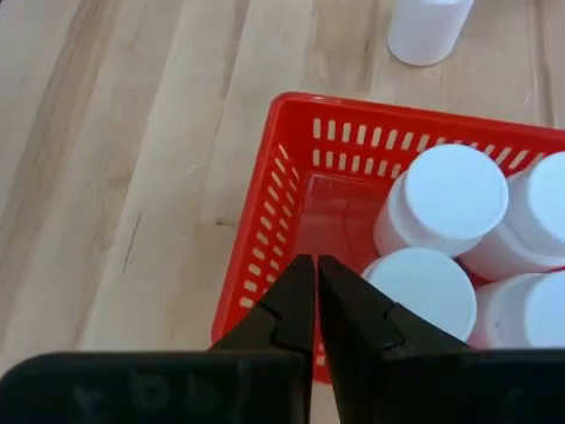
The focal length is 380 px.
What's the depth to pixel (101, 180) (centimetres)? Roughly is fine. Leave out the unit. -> 23
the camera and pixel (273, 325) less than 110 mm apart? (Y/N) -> Y.
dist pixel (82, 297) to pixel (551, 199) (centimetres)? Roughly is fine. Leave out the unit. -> 22
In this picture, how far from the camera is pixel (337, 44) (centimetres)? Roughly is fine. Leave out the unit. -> 24
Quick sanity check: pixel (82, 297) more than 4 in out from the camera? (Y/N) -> Y.
